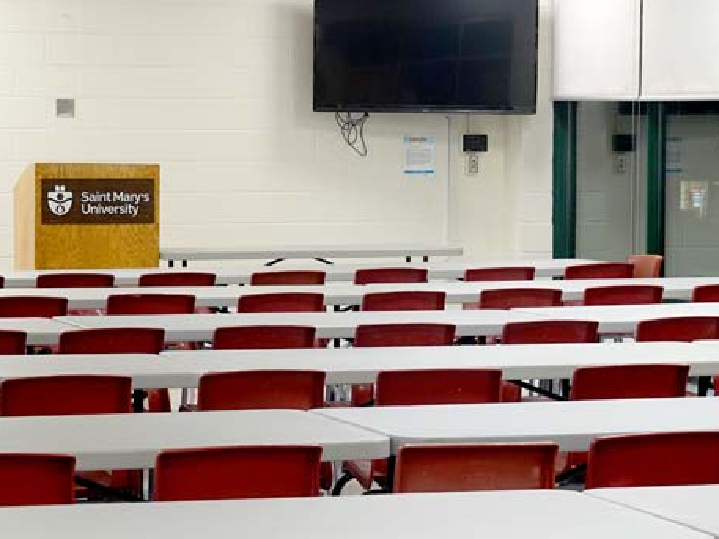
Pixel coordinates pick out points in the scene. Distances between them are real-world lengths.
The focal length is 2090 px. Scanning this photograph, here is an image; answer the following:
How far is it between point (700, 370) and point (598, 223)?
9.20 metres

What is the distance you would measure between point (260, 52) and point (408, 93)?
3.88ft

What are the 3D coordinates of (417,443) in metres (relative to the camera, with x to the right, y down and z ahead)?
(0.14, 0.42, 4.97)

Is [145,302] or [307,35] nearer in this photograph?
[145,302]

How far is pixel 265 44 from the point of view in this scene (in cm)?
1602

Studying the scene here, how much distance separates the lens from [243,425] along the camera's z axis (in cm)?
540

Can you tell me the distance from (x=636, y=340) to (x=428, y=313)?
96 cm

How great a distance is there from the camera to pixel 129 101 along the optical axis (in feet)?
51.5

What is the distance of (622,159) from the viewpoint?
1586 cm

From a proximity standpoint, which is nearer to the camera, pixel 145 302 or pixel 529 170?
pixel 145 302

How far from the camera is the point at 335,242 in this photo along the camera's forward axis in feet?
52.6

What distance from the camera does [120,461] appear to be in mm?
4928

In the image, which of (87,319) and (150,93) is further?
(150,93)

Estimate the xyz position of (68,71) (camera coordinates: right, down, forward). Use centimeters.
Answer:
(-215, -146, 1551)

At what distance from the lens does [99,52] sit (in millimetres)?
15610

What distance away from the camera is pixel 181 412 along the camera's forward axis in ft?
19.2

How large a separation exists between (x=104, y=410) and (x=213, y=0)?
9.87 meters

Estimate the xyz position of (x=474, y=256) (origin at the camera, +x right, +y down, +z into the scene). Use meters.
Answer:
(0.93, -0.10, 16.93)

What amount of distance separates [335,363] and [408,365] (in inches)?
9.4

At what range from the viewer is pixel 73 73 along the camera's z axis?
50.9 feet

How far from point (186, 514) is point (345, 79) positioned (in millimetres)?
11842
